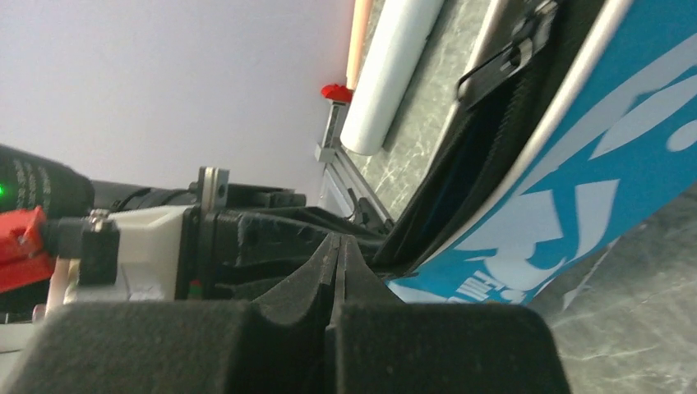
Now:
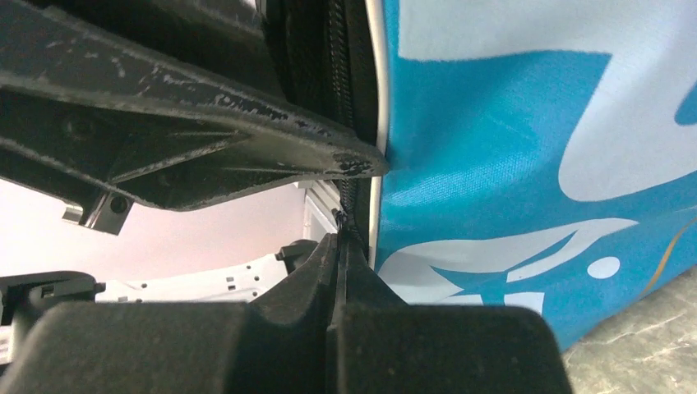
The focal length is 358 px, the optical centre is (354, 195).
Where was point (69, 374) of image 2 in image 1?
on the gripper
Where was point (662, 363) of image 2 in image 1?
[628, 386]
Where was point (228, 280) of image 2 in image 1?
hidden
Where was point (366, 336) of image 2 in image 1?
on the gripper
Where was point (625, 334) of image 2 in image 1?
[600, 355]
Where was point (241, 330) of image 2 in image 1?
on the gripper
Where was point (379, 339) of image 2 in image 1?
on the gripper
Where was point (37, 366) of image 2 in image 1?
on the gripper
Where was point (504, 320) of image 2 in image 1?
on the gripper
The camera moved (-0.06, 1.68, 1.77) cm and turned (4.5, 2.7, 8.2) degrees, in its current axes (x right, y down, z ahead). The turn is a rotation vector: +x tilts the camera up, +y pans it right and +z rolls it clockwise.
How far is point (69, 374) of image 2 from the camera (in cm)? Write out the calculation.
Same point in image 1: it moves with the camera, so can't triangulate
Estimated depth: about 2.9 cm
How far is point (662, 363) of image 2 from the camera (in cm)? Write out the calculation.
Same point in image 1: (628, 386)
Lens distortion: small
With the camera's turn undone = (628, 386) rotated by (-4.5, -2.7, -8.2) degrees = (639, 375)
Disparity in x = 639 - 662 = -23 px
Pixels from centre = 639 - 354 = 285 px
Depth = (focal length * move right - pixels from centre * move ahead) / disparity = (358 * (-0.06) - 285 * 1.77) / (-23) = (-21.48 - 504.45) / (-23) = -525.93 / (-23) = 22.9 cm
